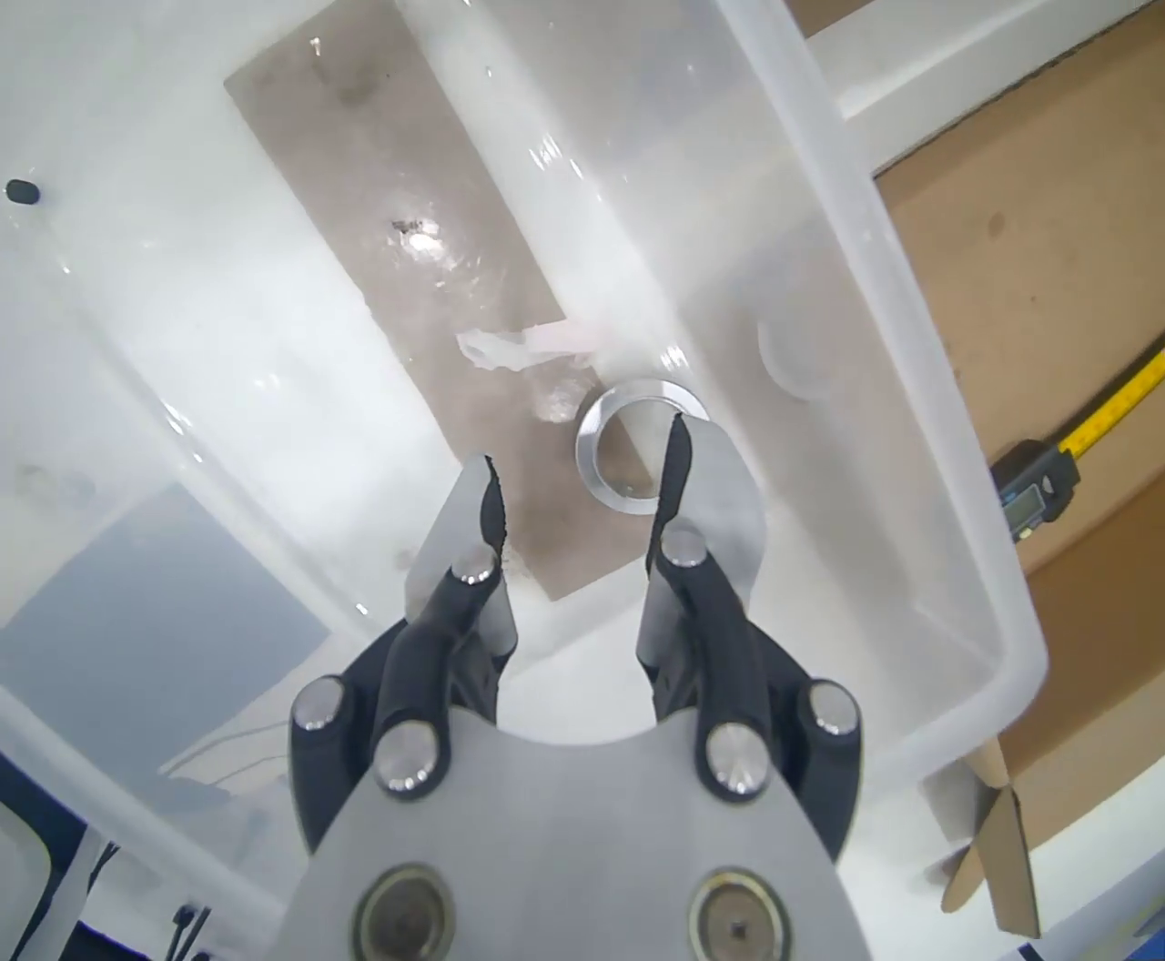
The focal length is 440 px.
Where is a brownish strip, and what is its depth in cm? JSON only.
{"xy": [346, 105], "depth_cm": 12.8}
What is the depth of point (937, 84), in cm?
13.9
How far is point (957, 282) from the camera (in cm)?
15.8
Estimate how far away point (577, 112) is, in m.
0.13
